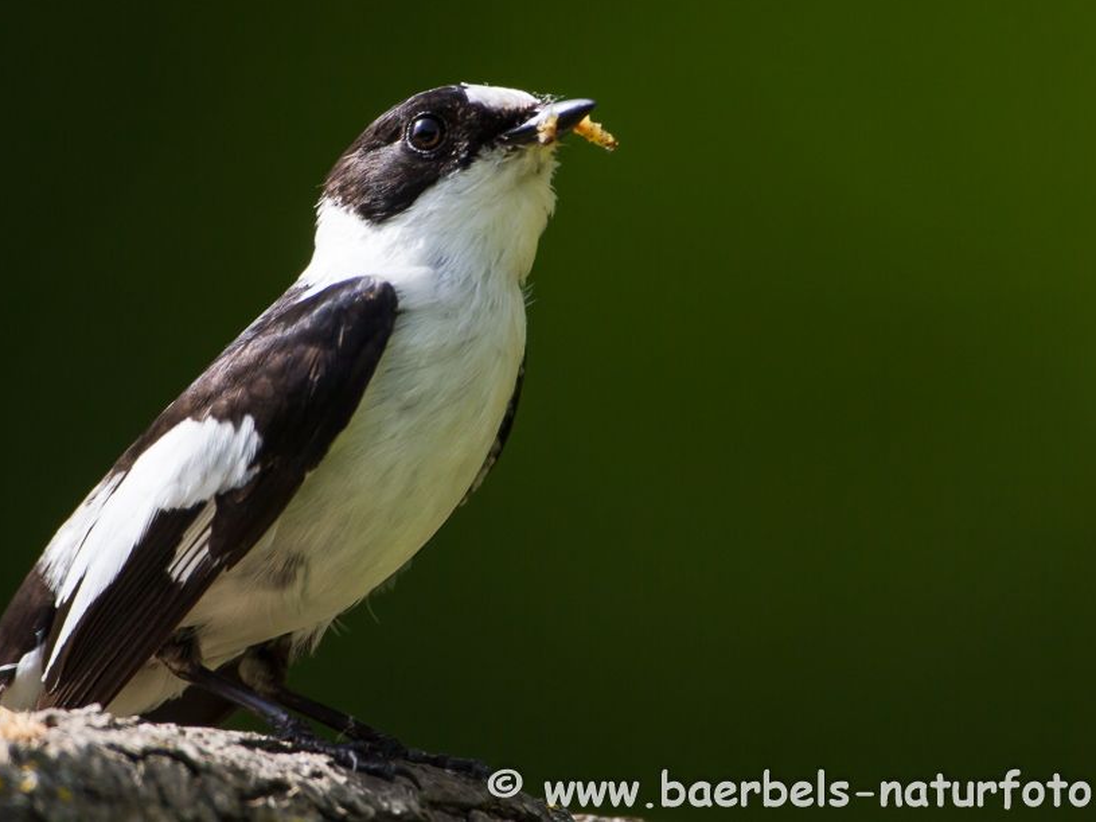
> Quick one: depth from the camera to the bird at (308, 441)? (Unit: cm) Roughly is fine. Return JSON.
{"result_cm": 23}
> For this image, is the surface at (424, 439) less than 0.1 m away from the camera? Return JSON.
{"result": false}
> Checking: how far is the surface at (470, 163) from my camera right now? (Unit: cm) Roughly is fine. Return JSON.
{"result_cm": 26}
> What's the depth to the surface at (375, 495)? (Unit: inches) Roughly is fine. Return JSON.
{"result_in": 9}
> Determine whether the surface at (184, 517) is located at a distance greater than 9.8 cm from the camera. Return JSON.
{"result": true}
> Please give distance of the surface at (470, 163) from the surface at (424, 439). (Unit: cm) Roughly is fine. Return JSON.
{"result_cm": 4}
